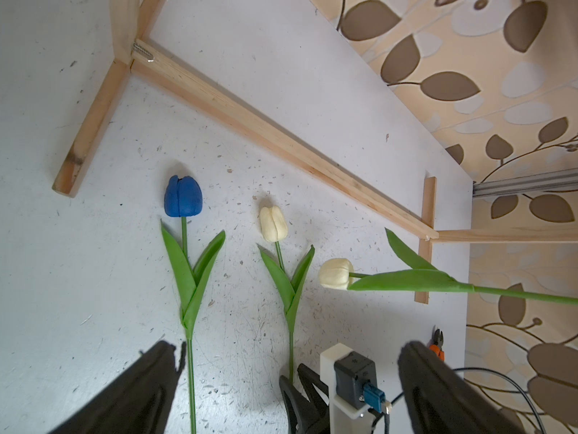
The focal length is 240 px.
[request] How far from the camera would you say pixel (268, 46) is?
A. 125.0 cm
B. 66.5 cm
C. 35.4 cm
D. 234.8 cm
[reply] C
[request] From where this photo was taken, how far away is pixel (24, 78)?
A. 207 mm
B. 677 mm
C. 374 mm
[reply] A
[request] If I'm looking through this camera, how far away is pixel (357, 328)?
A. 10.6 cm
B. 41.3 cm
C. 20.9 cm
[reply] B
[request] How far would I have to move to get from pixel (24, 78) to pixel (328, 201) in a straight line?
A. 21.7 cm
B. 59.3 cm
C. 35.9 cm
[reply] C
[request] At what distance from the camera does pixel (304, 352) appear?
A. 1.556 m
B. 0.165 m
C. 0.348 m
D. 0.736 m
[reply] C
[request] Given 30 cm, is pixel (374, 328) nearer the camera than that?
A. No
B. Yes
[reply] A
